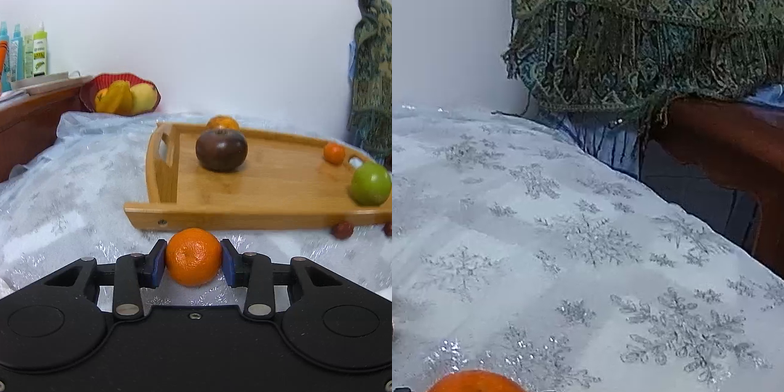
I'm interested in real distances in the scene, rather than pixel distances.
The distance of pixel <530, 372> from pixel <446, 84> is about 64.7 cm.
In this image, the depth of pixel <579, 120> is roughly 70.6 cm.
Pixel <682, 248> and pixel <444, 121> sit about 31.1 cm from each other.
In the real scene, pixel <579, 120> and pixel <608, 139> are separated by 5.5 cm, point to point.
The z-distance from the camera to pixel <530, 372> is 19.4 cm.
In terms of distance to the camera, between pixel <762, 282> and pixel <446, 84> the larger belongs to pixel <446, 84>.
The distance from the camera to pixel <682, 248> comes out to 34.2 cm.
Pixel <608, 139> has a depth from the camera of 73.9 cm.
